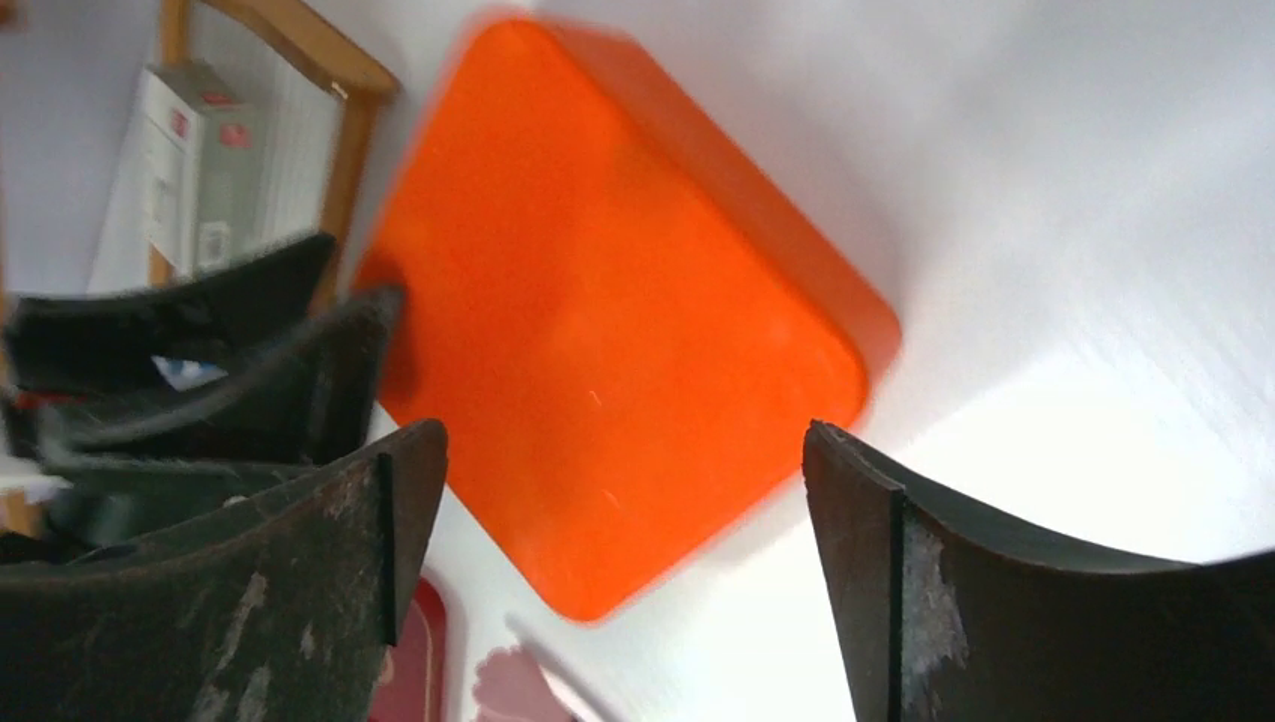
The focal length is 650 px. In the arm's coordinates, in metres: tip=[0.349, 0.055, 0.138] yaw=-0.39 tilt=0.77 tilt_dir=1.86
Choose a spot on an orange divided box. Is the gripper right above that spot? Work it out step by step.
Orange divided box: pixel (644, 322)
Where the gripper would land: (747, 362)
Gap right in the image ≈ -0.037 m
Gap up in the image ≈ 0.009 m
Image right, in the arm's axes = (cos(yaw), sin(yaw)) = (cos(-0.39), sin(-0.39)) = (0.925, -0.380)
Image up, in the arm's axes = (-sin(yaw), cos(yaw)) = (0.380, 0.925)
Move = gap right × image right + gap up × image up = -0.037 × (0.925, -0.380) + 0.009 × (0.380, 0.925) = (-0.031, 0.022) m
Target = tip + move = (0.349, 0.055) + (-0.031, 0.022) = (0.318, 0.077) m
Length of the move = √((-0.031)² + 0.022²) = 0.038 m
Lined up (within 0.02 m)? 0.038 ≥ 0.02, so no
